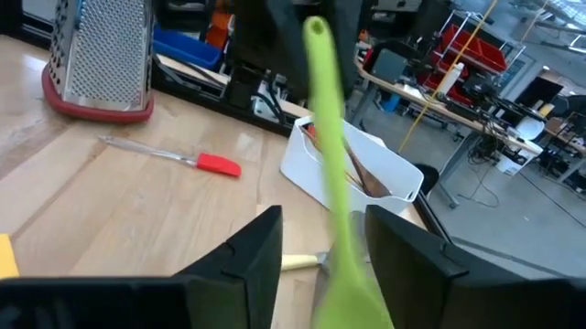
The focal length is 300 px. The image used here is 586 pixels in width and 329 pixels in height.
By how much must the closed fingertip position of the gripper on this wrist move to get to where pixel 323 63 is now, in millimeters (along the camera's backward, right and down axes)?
(-35, 4, -69)

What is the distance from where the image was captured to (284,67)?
152 mm

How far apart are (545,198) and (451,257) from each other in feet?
18.014

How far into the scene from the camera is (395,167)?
486mm

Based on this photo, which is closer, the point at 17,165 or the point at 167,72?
the point at 17,165

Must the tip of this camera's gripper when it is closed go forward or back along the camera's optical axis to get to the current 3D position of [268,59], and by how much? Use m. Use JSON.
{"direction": "forward", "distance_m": 0.054}

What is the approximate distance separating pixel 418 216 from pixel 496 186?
4.081 metres

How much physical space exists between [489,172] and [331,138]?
4.844 meters

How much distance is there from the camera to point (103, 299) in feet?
0.117

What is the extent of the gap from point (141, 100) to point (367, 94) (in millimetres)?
2369

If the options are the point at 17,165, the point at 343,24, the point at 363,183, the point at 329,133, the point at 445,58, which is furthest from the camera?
the point at 445,58

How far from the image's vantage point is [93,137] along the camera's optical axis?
351 mm

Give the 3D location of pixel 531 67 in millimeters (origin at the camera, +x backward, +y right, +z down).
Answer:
(-4520, 3628, -1531)

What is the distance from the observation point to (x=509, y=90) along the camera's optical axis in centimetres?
461.5

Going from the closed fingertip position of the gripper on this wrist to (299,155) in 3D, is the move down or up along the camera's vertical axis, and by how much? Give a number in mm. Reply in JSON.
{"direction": "up", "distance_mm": 34}

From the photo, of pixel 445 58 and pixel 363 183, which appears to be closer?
pixel 363 183

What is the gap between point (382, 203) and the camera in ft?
1.279

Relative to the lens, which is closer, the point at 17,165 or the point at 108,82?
the point at 17,165

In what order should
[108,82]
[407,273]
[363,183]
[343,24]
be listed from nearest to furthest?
[407,273]
[343,24]
[108,82]
[363,183]

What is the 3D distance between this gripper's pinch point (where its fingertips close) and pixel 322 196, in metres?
0.320

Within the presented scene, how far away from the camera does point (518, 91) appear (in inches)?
179.26

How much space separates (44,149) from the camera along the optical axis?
1.004ft

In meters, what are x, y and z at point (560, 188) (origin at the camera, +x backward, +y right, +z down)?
(-5.045, 4.549, 0.372)

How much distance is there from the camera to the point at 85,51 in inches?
13.36

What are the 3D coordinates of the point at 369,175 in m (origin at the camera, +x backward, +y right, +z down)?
(-0.486, 0.122, 0.015)

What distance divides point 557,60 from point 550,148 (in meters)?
1.357

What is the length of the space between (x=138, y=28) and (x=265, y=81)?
9.33 inches
